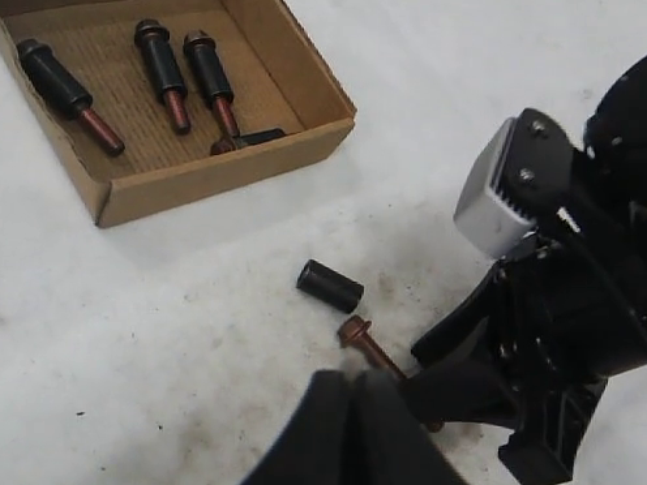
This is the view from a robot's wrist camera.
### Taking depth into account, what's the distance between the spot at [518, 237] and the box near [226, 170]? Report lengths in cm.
The distance is about 16.3 centimeters.

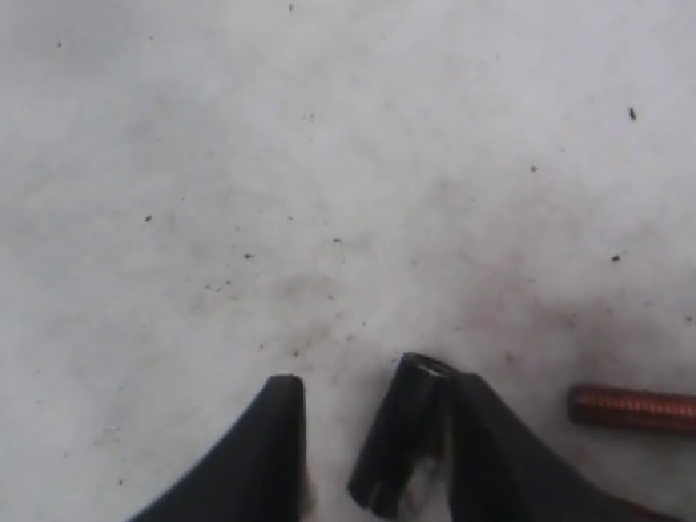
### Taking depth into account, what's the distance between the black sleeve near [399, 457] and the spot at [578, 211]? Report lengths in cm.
The distance is about 6.9 centimeters.

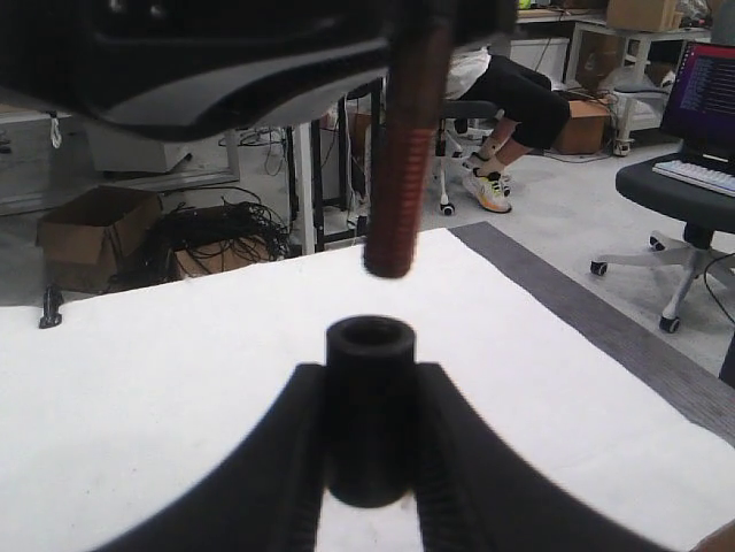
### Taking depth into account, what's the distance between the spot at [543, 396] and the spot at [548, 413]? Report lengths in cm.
The distance is about 2.2 centimeters.

